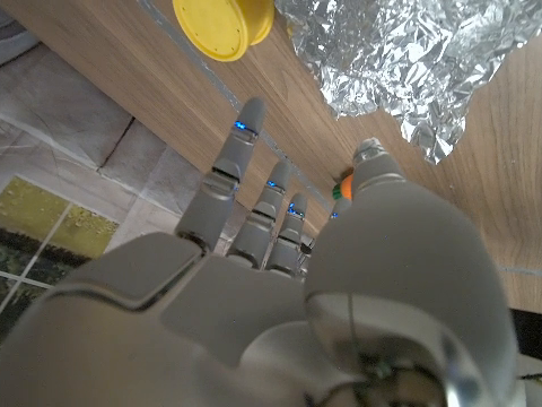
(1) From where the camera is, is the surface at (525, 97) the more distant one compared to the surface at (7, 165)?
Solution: no
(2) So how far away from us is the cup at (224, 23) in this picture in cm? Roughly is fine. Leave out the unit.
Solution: 22
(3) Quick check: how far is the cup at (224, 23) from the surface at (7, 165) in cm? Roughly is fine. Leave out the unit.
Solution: 42
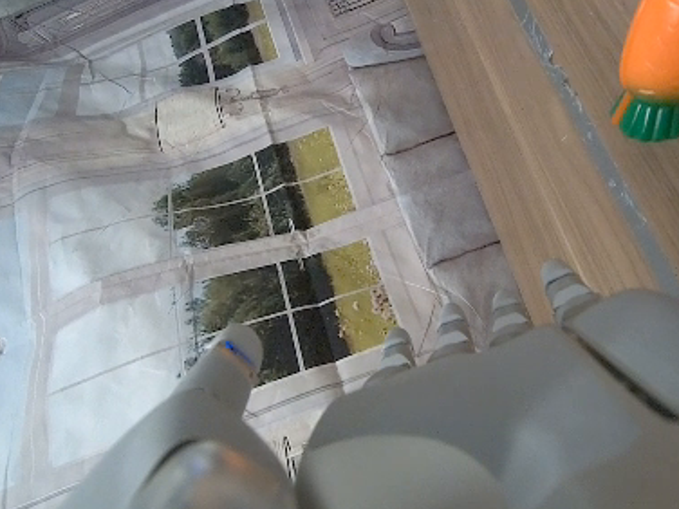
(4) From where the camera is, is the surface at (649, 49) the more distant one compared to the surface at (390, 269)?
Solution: no
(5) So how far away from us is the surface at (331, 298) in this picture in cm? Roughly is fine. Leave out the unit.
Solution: 52
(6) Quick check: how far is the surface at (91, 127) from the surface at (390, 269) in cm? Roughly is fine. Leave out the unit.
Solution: 56
